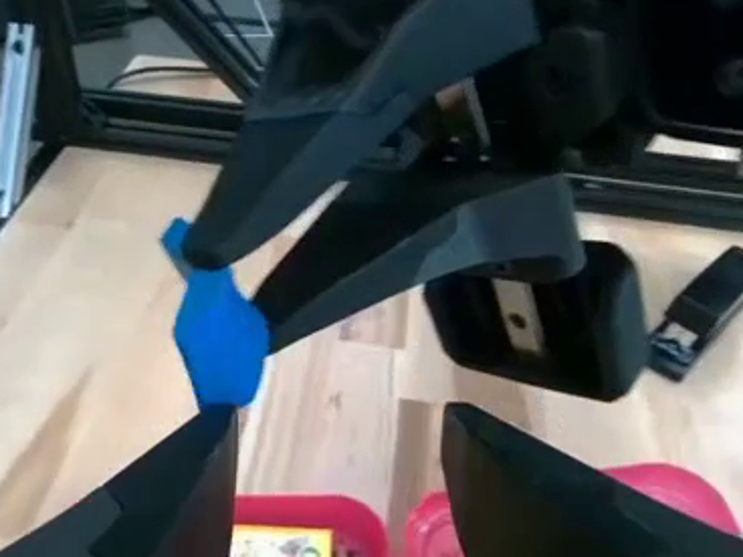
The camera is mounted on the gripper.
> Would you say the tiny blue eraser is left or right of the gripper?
left
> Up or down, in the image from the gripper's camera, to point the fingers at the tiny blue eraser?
up
